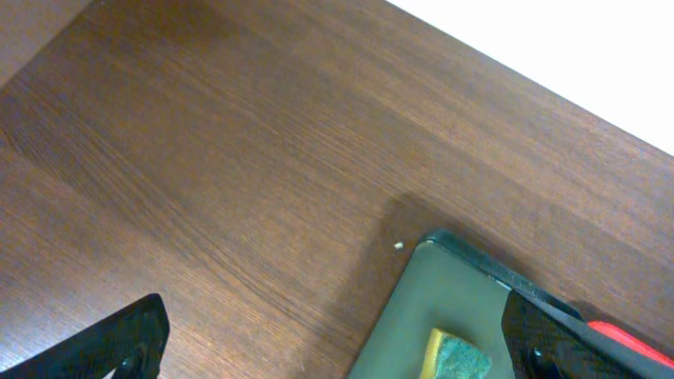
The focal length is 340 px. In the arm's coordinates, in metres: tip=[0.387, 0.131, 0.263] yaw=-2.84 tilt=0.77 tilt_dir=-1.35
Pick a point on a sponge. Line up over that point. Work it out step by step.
Sponge: pixel (455, 359)
Spot straight below the gripper: (314, 301)
Gap right in the image ≈ 0.135 m
Gap up in the image ≈ -0.051 m
Image right, in the arm's axes = (cos(yaw), sin(yaw)) = (cos(-2.84), sin(-2.84)) = (-0.955, -0.297)
Image up, in the arm's axes = (-sin(yaw), cos(yaw)) = (0.297, -0.955)
Move = gap right * image right + gap up * image up = 0.135 * (-0.955, -0.297) + (-0.051) * (0.297, -0.955) = (-0.144, 0.009) m
Goal = tip + move = (0.387, 0.131) + (-0.144, 0.009) = (0.243, 0.140) m
Distance to move = sqrt((-0.144)^2 + 0.009^2) = 0.144 m
Already lined up (within 0.02 m)? 0.144 >= 0.02, so no
